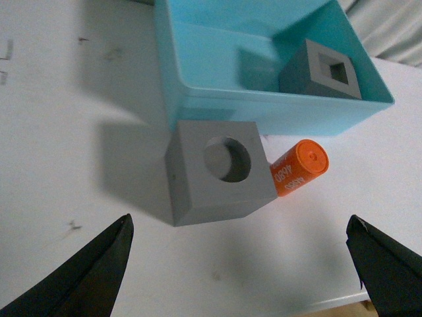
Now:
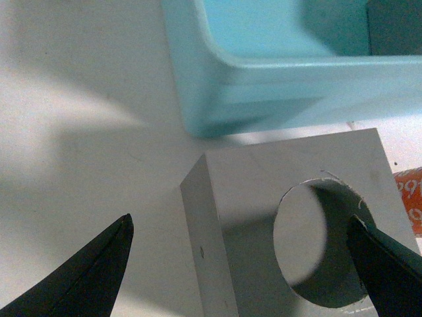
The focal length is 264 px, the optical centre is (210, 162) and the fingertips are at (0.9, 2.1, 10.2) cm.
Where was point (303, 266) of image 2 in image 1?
[221, 173]
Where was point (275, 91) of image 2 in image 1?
[211, 102]
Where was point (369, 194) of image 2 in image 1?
[248, 145]
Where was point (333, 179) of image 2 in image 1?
[232, 138]
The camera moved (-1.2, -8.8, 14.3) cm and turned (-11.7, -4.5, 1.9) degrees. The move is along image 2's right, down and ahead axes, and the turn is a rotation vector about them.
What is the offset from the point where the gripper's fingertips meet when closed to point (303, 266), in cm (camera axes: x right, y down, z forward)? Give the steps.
Same point in image 1: (221, 173)
Lens distortion: small
With the camera's turn undone = (221, 173) rotated by (11.7, 4.5, -1.9) degrees = (242, 118)
Disparity in y = 118 - 266 = -148 px
Pixels from centre = 118 - 162 = -44 px
Depth = (focal length * move down - pixels from centre * move ahead) / disparity = (264 * (-8.8) - (-44) * 14.3) / (-148) = (-2323.2 - (-629.2)) / (-148) = -1694 / (-148) = 11.4 cm
Right of the camera = (x - centre x) * depth / focal length = (303 - 210) * 11.4 / 264 = 4.0 cm
Down from the camera = (y - centre y) * depth / focal length = (266 - 162) * 11.4 / 264 = 4.5 cm
From the fingertips = (right, down, depth) - fingertips = (4.0, 4.5, 11.4) - (0.9, 2.1, 10.2) = (3.1, 2.4, 1.2) cm
Between the fingers? no
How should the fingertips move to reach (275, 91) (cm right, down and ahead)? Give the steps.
Same point in image 1: (211, 102)
Lens distortion: small
With the camera's turn undone = (211, 102) rotated by (11.7, 4.5, -1.9) degrees = (230, 41)
Disparity in y = 41 - 91 = -50 px
Pixels from centre = 41 - 162 = -121 px
Depth = (focal length * move down - pixels from centre * move ahead) / disparity = (264 * (-8.8) - (-121) * 14.3) / (-50) = (-2323.2 - (-1730.3)) / (-50) = -592.9 / (-50) = 11.9 cm
Right of the camera = (x - centre x) * depth / focal length = (275 - 210) * 11.9 / 264 = 2.9 cm
Down from the camera = (y - centre y) * depth / focal length = (91 - 162) * 11.9 / 264 = -3.2 cm
From the fingertips = (right, down, depth) - fingertips = (2.9, -3.2, 11.9) - (0.9, 2.1, 10.2) = (2.0, -5.3, 1.7) cm
Between the fingers? no
